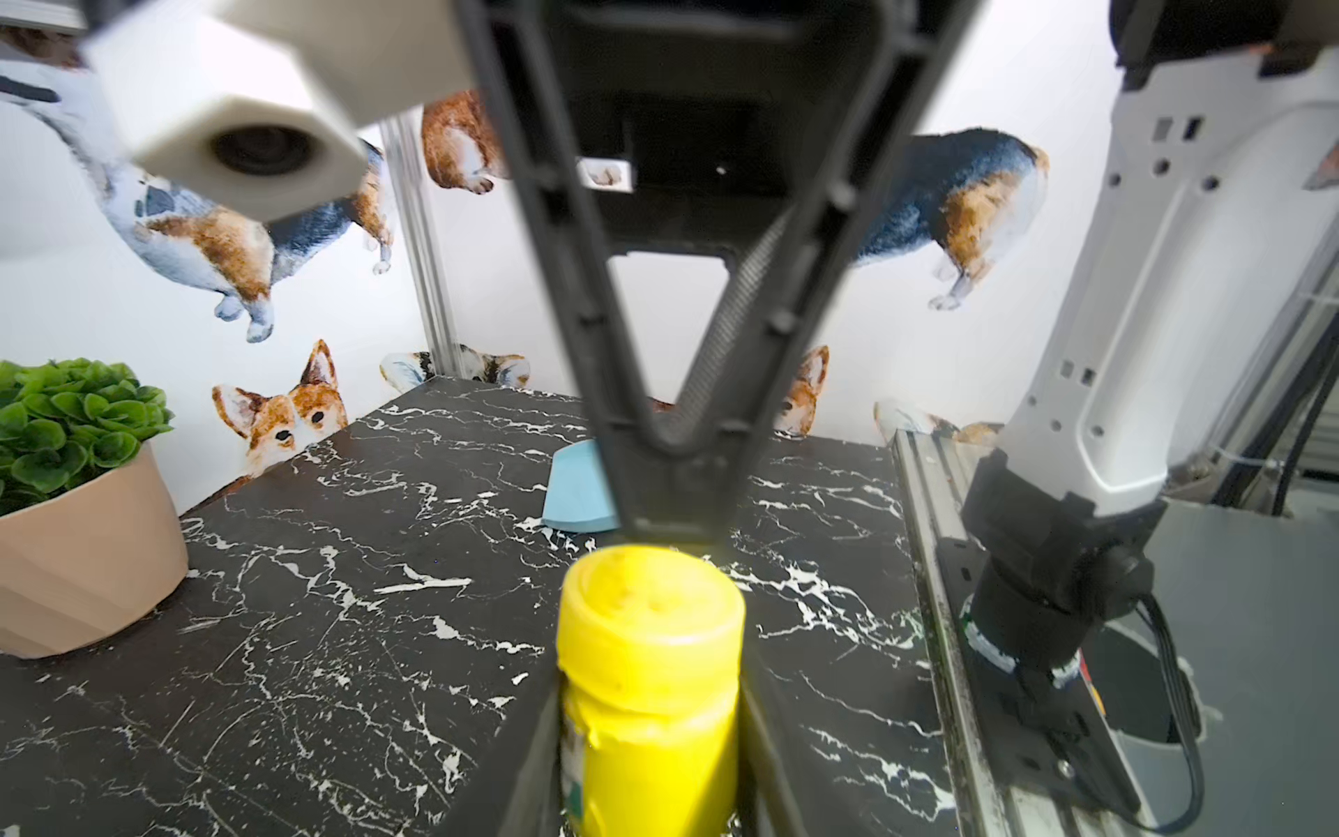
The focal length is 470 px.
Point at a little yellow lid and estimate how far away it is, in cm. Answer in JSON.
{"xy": [653, 608], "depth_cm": 7.6}
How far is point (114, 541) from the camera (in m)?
0.341
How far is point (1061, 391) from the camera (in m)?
0.252
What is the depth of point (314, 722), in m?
0.305
